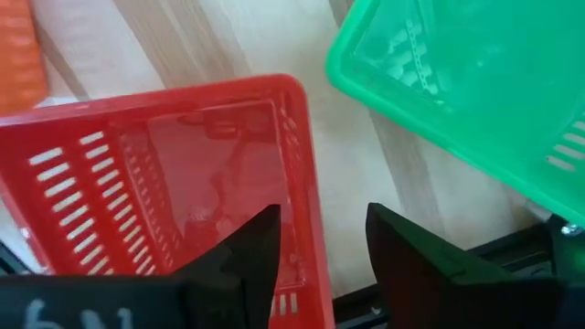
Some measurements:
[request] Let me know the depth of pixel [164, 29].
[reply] It's roughly 6.0 inches from the lens.
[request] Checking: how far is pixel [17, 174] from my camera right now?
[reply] It's about 4.2 inches away.
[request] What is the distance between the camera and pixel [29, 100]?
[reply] I'd say 6.2 inches.
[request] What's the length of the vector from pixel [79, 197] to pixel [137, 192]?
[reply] About 1.4 inches, straight-line.
